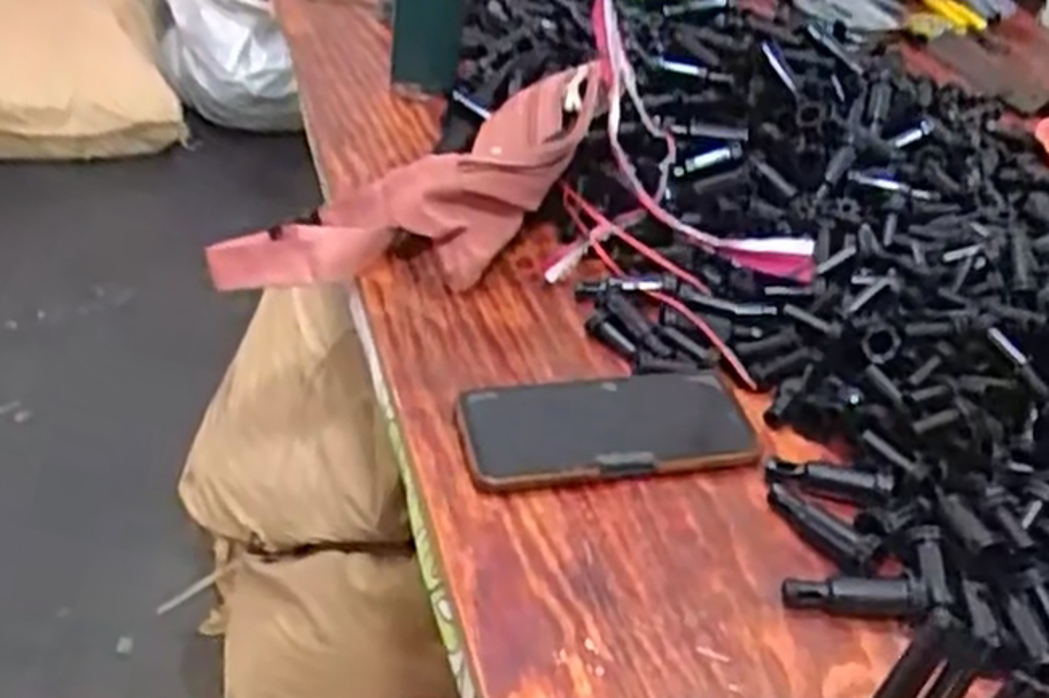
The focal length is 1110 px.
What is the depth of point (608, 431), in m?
0.612
